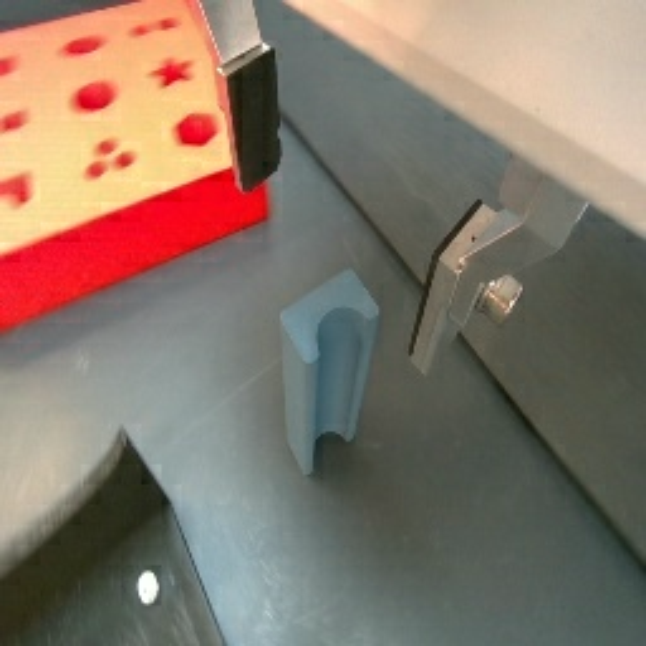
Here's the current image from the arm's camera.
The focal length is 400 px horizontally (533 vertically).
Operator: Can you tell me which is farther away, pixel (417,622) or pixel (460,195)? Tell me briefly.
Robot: I think pixel (460,195).
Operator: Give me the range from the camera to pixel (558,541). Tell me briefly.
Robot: I'd say 227 mm.
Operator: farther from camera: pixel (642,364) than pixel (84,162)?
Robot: No.
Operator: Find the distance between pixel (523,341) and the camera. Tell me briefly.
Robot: Roughly 255 mm from the viewpoint.
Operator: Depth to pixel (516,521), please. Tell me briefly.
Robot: About 231 mm.
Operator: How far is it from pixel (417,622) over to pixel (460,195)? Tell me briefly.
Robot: About 209 mm.
